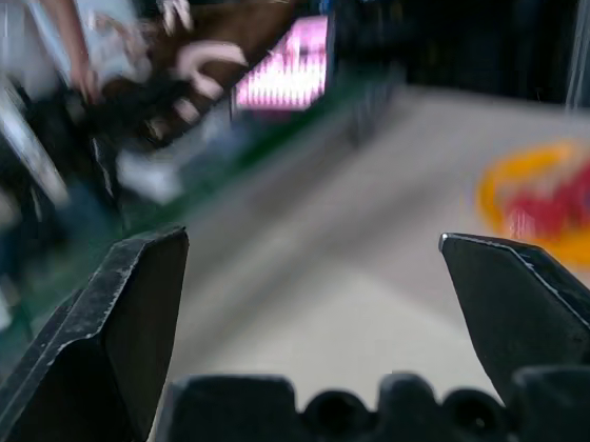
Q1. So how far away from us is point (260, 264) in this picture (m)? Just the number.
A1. 0.472

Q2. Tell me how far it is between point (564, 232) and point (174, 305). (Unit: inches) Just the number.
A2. 15.0

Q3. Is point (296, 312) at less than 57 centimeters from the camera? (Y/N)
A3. Y.

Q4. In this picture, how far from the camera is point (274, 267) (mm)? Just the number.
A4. 462

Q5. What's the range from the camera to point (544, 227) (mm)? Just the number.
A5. 367

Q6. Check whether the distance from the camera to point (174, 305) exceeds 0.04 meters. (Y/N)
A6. Y.

